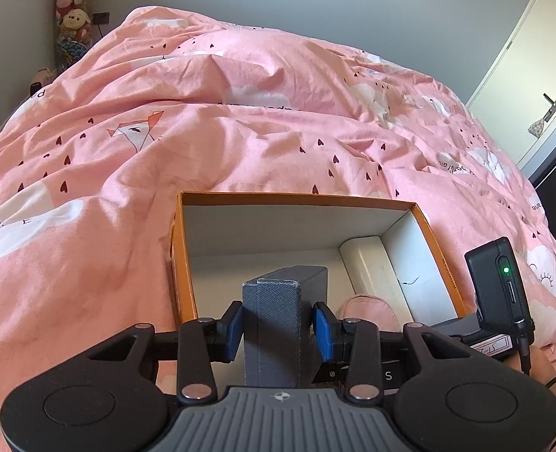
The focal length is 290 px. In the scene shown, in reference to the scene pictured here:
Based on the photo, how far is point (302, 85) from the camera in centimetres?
54.4

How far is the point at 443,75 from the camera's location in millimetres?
1826

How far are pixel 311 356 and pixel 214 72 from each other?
1.758 feet

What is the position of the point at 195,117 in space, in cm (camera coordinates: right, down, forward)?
(-12.9, -17.2, 41.6)

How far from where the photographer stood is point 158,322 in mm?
239

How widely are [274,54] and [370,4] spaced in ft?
5.13

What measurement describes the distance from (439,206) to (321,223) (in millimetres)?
225

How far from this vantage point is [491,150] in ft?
2.96

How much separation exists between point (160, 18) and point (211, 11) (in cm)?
99.9

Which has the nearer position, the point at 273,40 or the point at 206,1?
the point at 273,40

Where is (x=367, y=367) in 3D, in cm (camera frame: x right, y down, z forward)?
(2.4, 3.8, 6.8)

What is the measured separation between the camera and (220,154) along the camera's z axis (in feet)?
1.32

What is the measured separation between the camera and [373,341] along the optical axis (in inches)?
3.25

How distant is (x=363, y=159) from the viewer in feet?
1.56

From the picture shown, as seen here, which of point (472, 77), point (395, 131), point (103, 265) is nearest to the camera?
point (103, 265)

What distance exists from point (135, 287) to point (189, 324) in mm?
189

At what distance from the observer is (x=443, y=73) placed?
1810 millimetres

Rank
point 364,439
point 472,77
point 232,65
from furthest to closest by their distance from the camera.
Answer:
point 472,77 > point 232,65 > point 364,439

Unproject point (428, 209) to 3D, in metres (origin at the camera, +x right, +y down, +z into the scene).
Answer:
(0.240, -0.028, 0.411)

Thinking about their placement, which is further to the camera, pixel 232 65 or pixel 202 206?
pixel 232 65

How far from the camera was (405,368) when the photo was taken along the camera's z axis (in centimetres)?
7.8

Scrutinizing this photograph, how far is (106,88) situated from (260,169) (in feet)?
1.13
